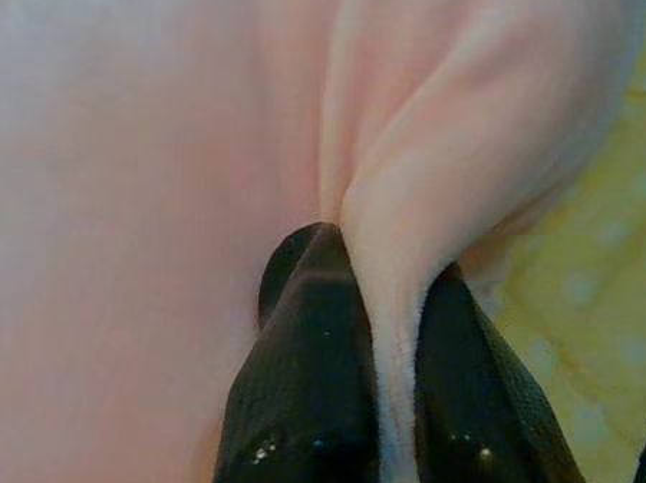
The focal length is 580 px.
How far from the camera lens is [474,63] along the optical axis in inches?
3.61

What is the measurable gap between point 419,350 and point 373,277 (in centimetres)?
1.1

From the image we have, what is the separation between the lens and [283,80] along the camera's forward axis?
112 mm

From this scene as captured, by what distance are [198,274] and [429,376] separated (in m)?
0.05

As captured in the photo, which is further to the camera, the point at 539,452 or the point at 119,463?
the point at 119,463

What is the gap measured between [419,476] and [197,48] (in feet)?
0.29

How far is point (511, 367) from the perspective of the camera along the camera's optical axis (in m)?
0.07

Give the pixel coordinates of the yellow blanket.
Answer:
(623,343)

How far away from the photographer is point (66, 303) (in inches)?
3.58

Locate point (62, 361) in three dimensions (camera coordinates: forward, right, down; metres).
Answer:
(0.086, -0.039, 0.018)

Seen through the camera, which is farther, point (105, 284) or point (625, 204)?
point (625, 204)

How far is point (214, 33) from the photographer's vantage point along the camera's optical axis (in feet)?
0.38

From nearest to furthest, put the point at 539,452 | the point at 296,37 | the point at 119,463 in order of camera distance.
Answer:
1. the point at 539,452
2. the point at 119,463
3. the point at 296,37

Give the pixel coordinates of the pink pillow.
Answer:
[94,155]

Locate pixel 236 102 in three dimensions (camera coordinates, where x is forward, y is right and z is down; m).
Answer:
(0.111, -0.017, -0.027)

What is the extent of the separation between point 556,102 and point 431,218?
3.5 cm

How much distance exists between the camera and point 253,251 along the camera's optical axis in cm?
10.2

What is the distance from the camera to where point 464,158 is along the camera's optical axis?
81mm

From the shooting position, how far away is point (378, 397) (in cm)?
6.7
